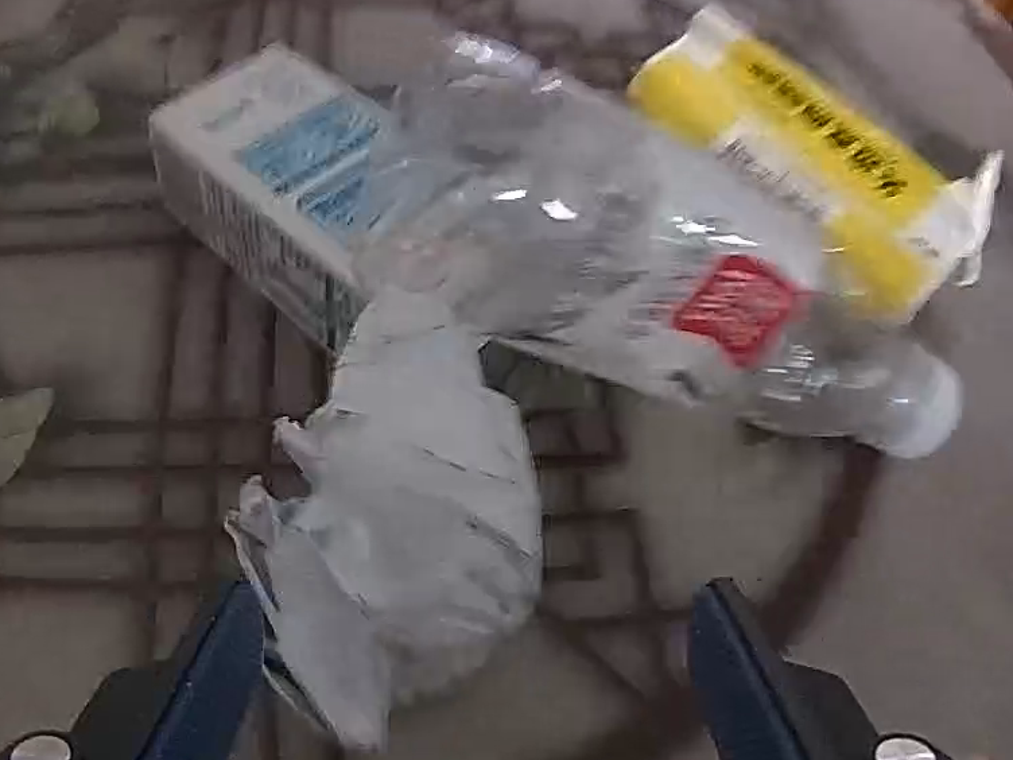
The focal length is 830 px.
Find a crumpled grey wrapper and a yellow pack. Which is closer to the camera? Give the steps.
Crumpled grey wrapper: pixel (402, 527), depth ≈ 15.1 cm
Yellow pack: pixel (814, 144), depth ≈ 24.2 cm
Compare the depths: 15.1 < 24.2
Closer: crumpled grey wrapper
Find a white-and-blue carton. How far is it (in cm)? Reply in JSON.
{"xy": [275, 179], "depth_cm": 20.9}
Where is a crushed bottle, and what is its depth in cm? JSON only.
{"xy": [614, 264], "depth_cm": 15.6}
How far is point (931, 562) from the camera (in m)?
0.213
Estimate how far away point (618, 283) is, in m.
0.159
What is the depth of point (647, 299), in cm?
16.3
